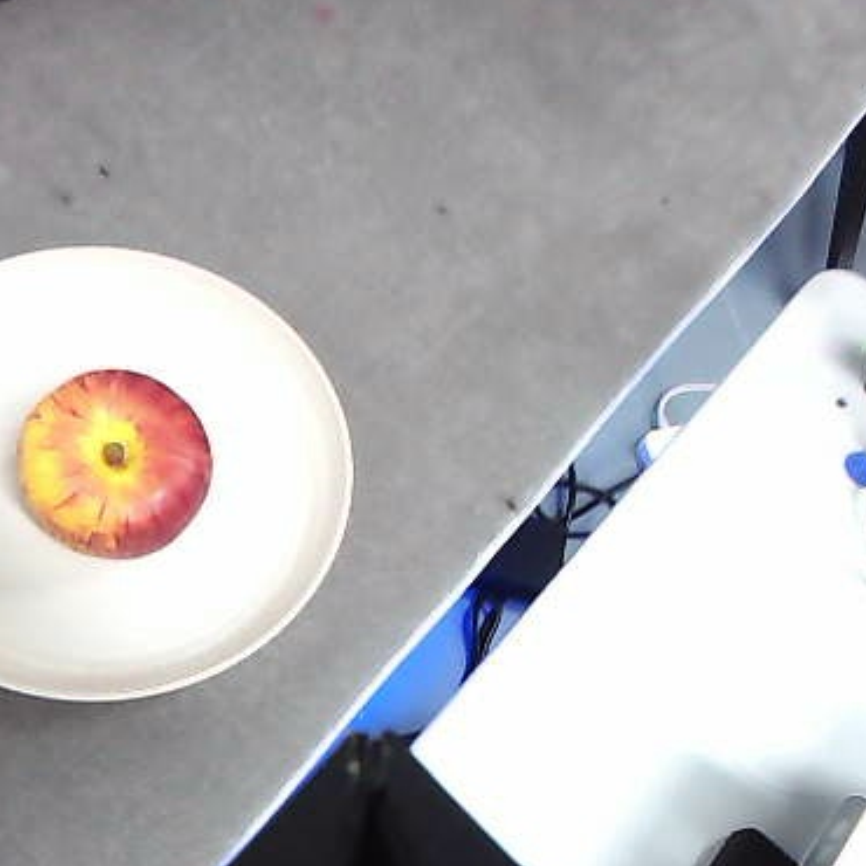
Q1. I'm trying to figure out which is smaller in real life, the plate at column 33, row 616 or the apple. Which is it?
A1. The apple

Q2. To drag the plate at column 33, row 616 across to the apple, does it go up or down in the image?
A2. Up

